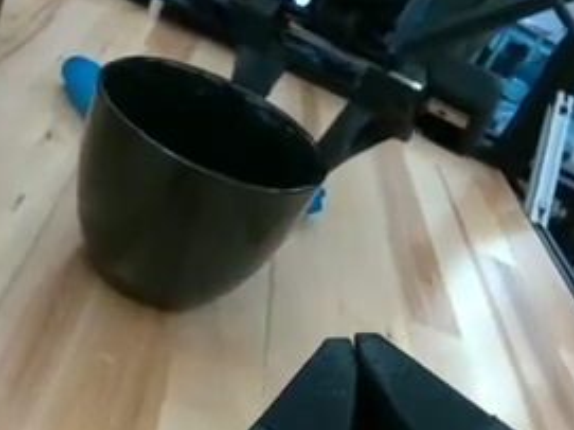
[request] As seen in the photo, which lies farther from the camera: the spot at pixel (505,388) or the spot at pixel (183,200)?
[reply] the spot at pixel (505,388)
[request] Depth difference? the spot at pixel (545,162) vs. the spot at pixel (462,18). Use inches. No need to be exact.
[reply] 14 inches
[request] the spot at pixel (234,198) or the spot at pixel (272,306) nearer to camera
[reply] the spot at pixel (234,198)
[request] How far does the camera sit from the spot at pixel (475,323) (inches)? No need to be exact.
[reply] 18 inches
[request] Please compute the straight-line distance between the spot at pixel (505,388) and the spot at pixel (234,198). Use inches. No need to be exact.
[reply] 9 inches
